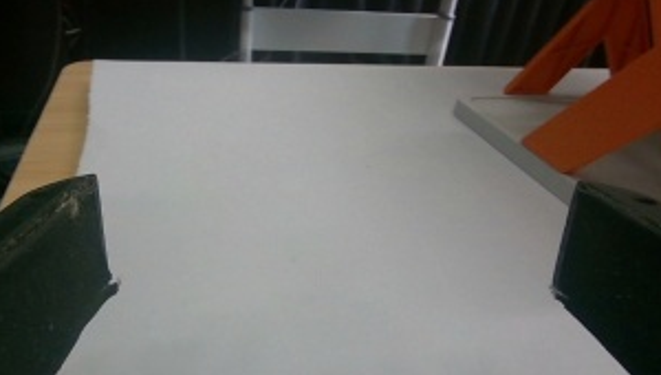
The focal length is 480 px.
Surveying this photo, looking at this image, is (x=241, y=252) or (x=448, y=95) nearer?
(x=241, y=252)

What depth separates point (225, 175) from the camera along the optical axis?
0.25m

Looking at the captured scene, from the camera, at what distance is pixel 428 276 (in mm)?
203

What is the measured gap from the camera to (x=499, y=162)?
11.95 inches

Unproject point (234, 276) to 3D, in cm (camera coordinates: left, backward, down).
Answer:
(3.8, -18.6, 3.5)

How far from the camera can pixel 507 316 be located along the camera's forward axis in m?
0.19

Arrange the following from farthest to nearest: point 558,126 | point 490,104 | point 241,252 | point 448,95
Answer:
point 448,95 > point 490,104 > point 558,126 > point 241,252

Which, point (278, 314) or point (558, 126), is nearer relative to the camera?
point (278, 314)

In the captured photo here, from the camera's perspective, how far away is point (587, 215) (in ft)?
0.30

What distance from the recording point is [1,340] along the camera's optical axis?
0.06 m

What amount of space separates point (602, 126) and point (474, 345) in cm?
14.0

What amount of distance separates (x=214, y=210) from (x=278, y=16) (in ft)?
5.02

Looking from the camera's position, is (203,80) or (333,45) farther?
(333,45)

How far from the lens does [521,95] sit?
38.6cm

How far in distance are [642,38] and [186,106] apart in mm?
329

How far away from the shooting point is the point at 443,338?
0.575 feet

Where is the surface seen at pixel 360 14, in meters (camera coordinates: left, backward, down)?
(-0.101, -1.688, -0.609)

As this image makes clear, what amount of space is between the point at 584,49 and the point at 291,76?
8.74 inches

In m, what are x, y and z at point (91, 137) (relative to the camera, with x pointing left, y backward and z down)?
(0.140, -0.267, -0.029)

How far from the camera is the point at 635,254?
8.1 centimetres

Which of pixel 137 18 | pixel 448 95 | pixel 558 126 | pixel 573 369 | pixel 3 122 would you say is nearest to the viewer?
pixel 573 369

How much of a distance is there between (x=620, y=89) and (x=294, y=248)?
0.17 m

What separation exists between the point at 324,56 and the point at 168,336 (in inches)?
73.67
